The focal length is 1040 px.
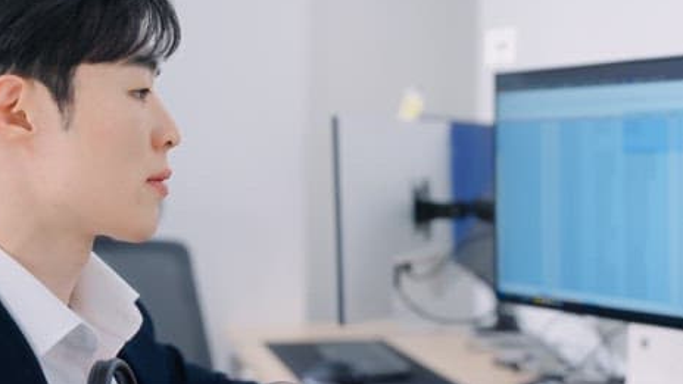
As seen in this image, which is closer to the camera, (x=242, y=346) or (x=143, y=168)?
(x=143, y=168)

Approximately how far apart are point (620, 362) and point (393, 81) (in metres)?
1.26

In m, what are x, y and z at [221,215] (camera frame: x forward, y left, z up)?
(2.59, 0.30, -0.06)

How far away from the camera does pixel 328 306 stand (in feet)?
9.13

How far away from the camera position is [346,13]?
9.42 ft

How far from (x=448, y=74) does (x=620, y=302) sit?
1.53 m

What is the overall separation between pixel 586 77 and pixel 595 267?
0.94ft

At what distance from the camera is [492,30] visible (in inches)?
103

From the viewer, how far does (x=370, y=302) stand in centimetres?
220

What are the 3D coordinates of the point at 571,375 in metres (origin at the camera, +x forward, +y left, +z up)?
(1.76, -0.39, -0.31)

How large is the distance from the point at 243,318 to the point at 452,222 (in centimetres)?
65

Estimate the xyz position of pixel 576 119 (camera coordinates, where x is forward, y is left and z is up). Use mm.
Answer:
(1581, -362, 111)

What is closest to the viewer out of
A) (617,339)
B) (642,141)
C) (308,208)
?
(642,141)

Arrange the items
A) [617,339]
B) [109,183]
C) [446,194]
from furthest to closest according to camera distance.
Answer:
[446,194] > [617,339] > [109,183]

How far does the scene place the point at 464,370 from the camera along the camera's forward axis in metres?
1.94

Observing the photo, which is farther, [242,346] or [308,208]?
[308,208]

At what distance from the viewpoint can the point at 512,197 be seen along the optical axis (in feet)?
5.66

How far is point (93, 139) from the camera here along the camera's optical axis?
3.24 feet

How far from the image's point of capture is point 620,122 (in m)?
1.50

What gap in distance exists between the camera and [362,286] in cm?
218

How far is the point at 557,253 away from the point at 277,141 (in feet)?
3.69

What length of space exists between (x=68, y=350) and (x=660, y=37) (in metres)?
1.27

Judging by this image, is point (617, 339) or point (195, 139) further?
point (195, 139)
